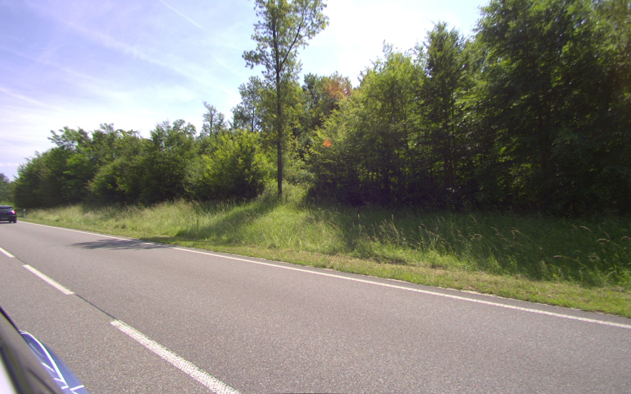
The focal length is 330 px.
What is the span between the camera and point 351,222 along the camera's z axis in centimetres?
1351

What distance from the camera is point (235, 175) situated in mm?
21291

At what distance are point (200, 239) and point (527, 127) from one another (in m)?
12.7

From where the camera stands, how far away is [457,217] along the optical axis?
1162 cm

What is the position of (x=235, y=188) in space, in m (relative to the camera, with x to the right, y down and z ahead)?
(-4.94, -0.48, 21.62)

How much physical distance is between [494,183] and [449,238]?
103 inches

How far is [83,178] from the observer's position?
44.1 metres

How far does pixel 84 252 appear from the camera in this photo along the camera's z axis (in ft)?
33.5

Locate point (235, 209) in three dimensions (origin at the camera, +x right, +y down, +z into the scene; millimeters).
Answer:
(-4518, 791, 19662)

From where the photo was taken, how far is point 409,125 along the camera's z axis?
13320 millimetres

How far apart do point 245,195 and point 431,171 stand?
12.7 meters

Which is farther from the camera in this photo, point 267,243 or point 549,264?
point 267,243

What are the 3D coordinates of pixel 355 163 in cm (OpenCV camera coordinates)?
(226, -160, 1651)

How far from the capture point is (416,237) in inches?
399

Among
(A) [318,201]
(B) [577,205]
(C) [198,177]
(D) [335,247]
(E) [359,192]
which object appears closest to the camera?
(D) [335,247]

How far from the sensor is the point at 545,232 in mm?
8883

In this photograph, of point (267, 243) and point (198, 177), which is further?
point (198, 177)

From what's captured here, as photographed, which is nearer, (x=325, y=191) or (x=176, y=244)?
(x=176, y=244)

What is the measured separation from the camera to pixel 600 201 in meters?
9.78

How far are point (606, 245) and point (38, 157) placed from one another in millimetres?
84658

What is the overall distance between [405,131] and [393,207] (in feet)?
11.8

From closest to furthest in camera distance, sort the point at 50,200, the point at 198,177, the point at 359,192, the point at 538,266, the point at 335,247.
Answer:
the point at 538,266 < the point at 335,247 < the point at 359,192 < the point at 198,177 < the point at 50,200

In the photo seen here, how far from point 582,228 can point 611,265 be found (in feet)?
6.91
